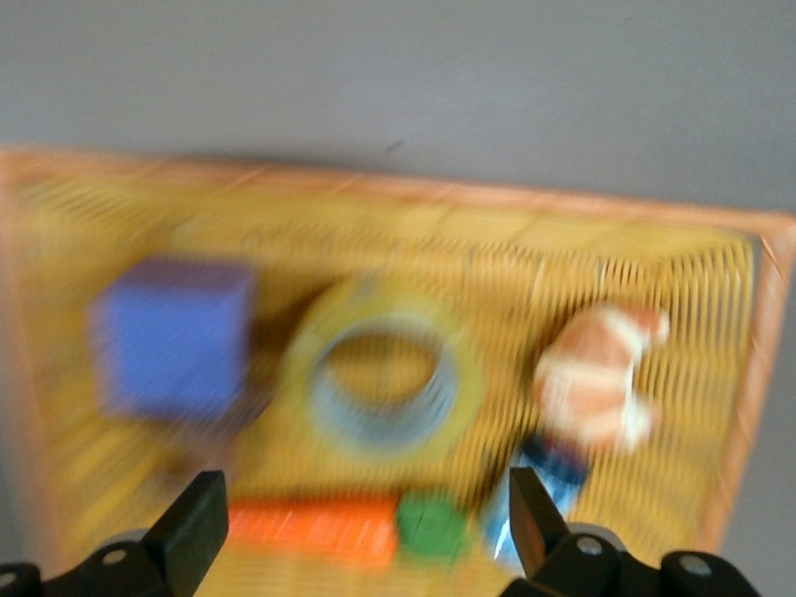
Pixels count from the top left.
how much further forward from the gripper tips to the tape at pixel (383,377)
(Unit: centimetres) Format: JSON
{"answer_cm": 14.9}
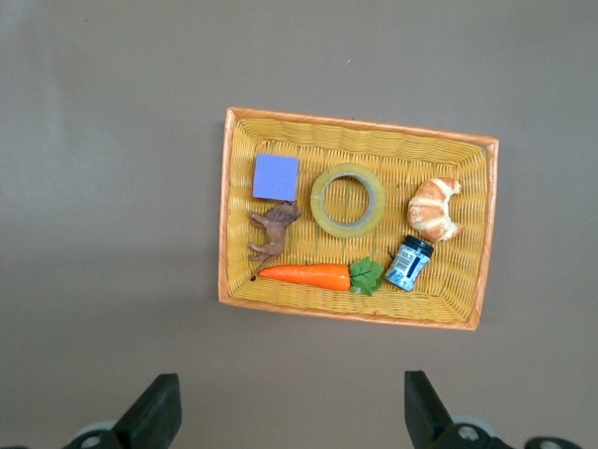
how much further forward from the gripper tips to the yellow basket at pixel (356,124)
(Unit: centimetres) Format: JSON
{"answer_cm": 38.7}
